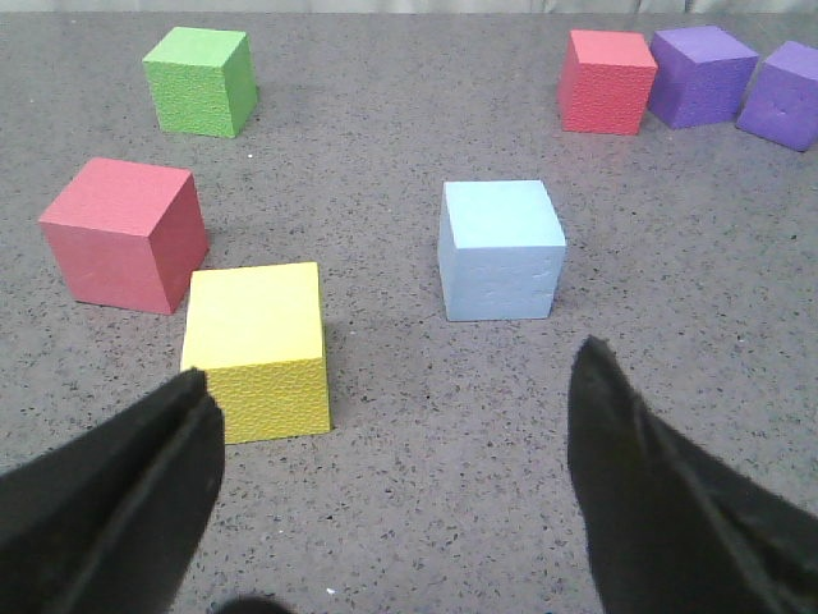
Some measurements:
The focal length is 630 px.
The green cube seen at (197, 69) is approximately 86 mm in width.
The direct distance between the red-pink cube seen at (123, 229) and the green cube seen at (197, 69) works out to 189 mm.
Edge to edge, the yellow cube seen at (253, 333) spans 60 mm.
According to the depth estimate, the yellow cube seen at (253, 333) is 281 mm from the camera.
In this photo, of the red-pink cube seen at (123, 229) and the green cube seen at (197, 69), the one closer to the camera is the red-pink cube.
